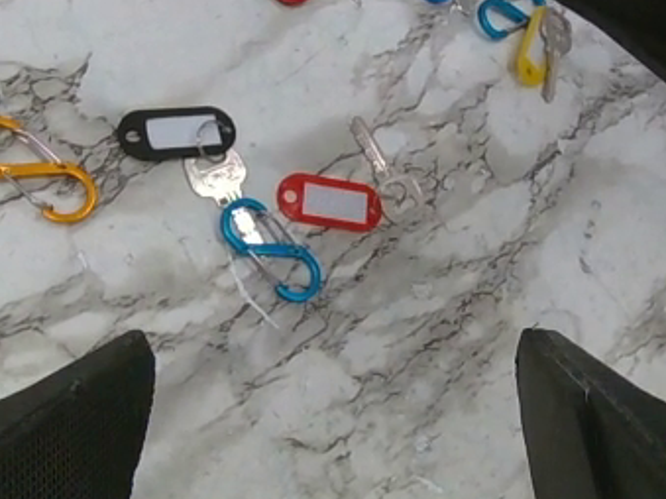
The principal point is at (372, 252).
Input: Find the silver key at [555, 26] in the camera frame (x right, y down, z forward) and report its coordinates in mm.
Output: (100, -124, 423)
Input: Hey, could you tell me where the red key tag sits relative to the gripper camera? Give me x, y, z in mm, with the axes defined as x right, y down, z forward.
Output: (-25, -22, 338)
